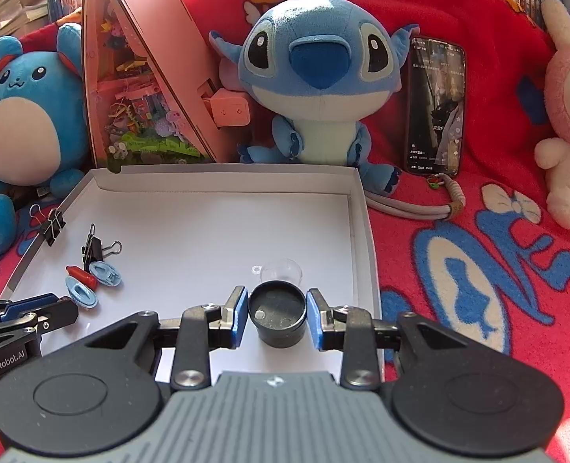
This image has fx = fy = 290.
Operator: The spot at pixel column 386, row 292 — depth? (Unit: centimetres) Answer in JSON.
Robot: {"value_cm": 20.8}
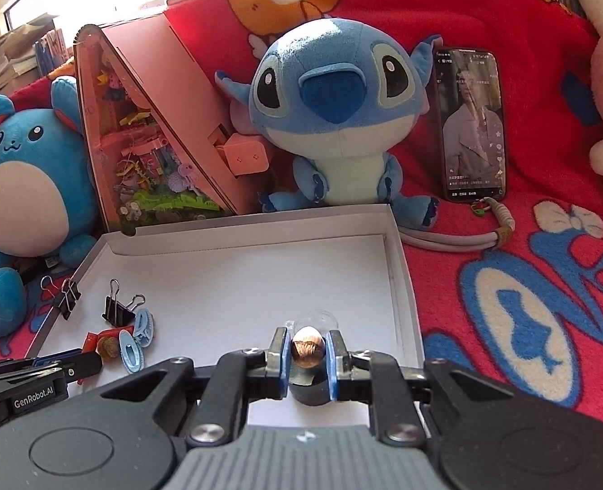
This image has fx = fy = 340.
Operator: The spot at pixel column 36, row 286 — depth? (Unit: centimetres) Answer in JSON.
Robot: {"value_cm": 32.4}
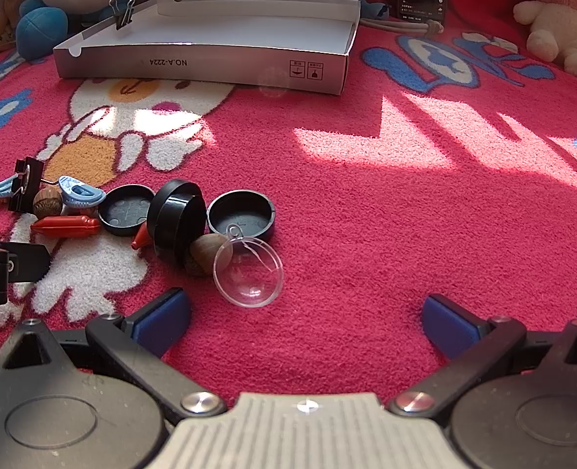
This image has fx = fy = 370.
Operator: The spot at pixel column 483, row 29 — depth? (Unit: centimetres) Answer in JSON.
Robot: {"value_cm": 43.5}
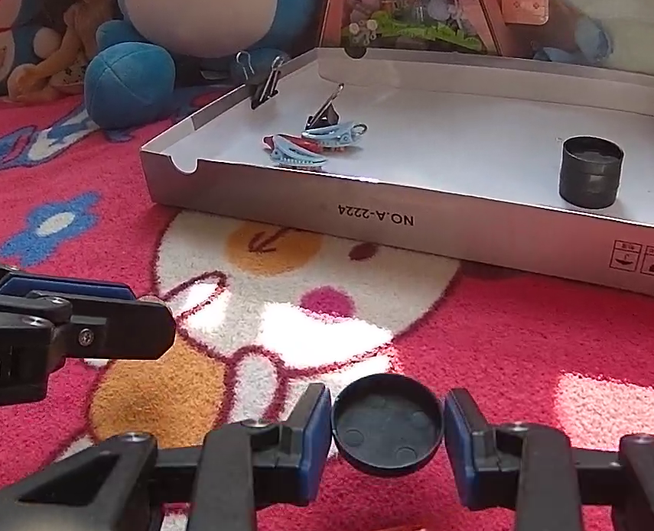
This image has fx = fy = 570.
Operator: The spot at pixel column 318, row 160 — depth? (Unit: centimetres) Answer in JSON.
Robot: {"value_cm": 33.2}
